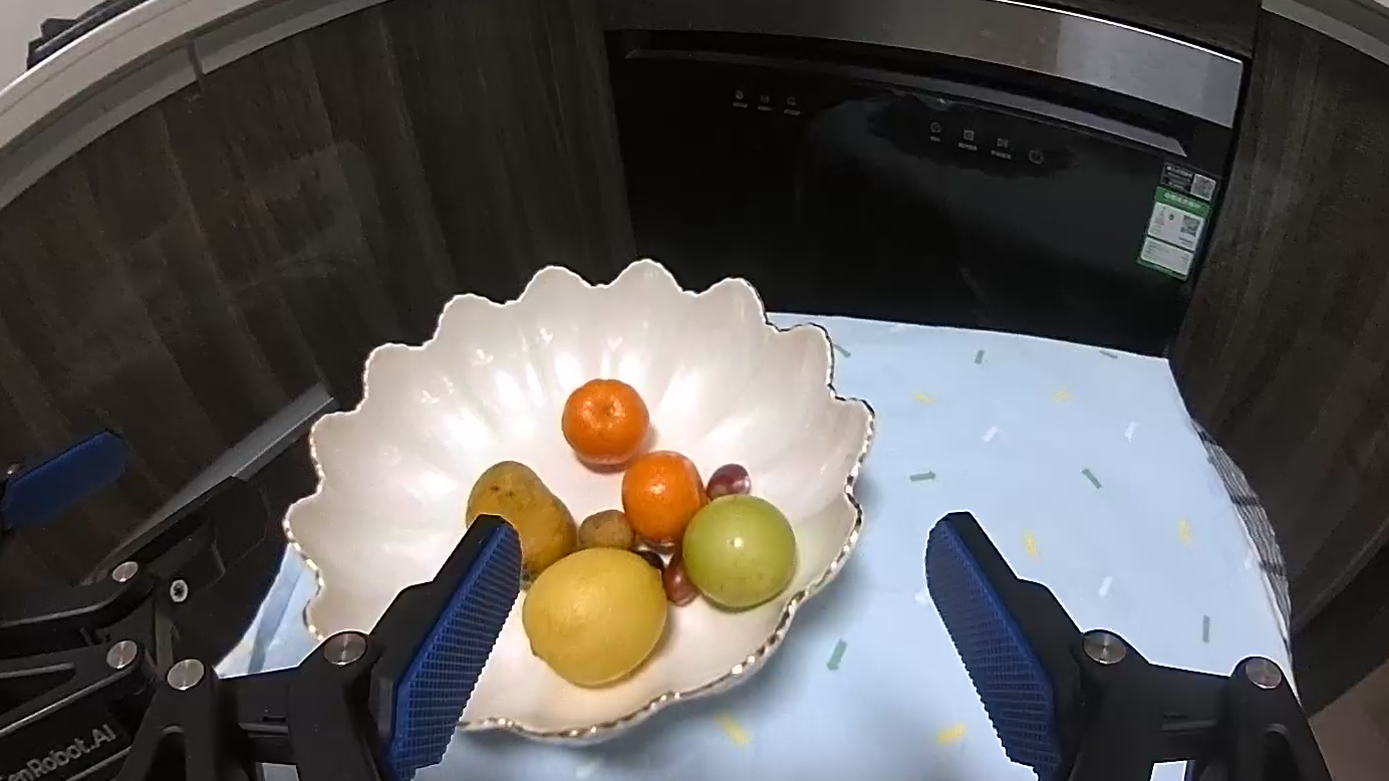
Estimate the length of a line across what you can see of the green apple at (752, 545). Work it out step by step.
Physical span: about 4.9 cm
Edges: (686, 578), (791, 526)
Span in the image = sqrt((791 - 686)^2 + (578 - 526)^2) = 117 px
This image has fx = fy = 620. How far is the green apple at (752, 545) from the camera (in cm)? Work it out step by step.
Depth = focal length * physical span / span in the image = 620 * 4.9 / 117 = 26.0 cm
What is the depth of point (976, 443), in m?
0.334
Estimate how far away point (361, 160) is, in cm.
46.5
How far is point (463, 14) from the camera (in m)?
0.488
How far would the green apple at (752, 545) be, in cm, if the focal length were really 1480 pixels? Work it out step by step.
Depth = focal length * physical span / span in the image = 1480 * 4.9 / 117 = 62.0 cm
